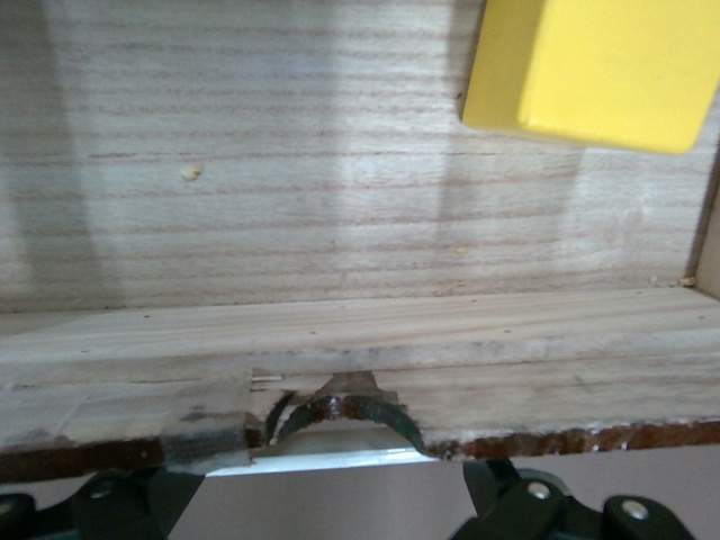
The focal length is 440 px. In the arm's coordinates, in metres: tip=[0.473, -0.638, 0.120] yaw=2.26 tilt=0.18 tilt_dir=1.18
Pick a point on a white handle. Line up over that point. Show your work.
White handle: pixel (325, 457)
Going straight down, the gripper lands at: (334, 404)
Offset right in the image ≈ -0.004 m
Offset up in the image ≈ 0.016 m, ignoring height (the point only appears below the landing spot because of the viewpoint)
Image right, in the arm's axes = (cos(yaw), sin(yaw)) = (cos(2.26), sin(2.26)) = (-0.636, 0.772)
Image up, in the arm's axes = (-sin(yaw), cos(yaw)) = (-0.772, -0.636)
Move = offset right * image right + offset up * image up = -0.004 * (-0.636, 0.772) + 0.016 * (-0.772, -0.636) = (-0.010, -0.013) m
Target = tip + move = (0.473, -0.638) + (-0.010, -0.013) = (0.463, -0.651) m
Length of the move = sqrt((-0.010)^2 + (-0.013)^2) = 0.016 m
Lined up to begin with (within 0.02 m)? 0.016 < 0.02, so yes
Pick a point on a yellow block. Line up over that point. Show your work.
Yellow block: pixel (596, 69)
Going straight down, the gripper lands at: (334, 404)
Offset right in the image ≈ 0.069 m
Offset up in the image ≈ 0.123 m
Image right, in the arm's axes = (cos(yaw), sin(yaw)) = (cos(2.26), sin(2.26)) = (-0.636, 0.772)
Image up, in the arm's axes = (-sin(yaw), cos(yaw)) = (-0.772, -0.636)
Move = offset right * image right + offset up * image up = 0.069 * (-0.636, 0.772) + 0.123 * (-0.772, -0.636) = (-0.139, -0.025) m
Target = tip + move = (0.473, -0.638) + (-0.139, -0.025) = (0.334, -0.663) m
Length of the move = sqrt((-0.139)^2 + (-0.025)^2) = 0.141 m
Lined up to begin with (within 0.02 m)? 0.141 >= 0.02, so no
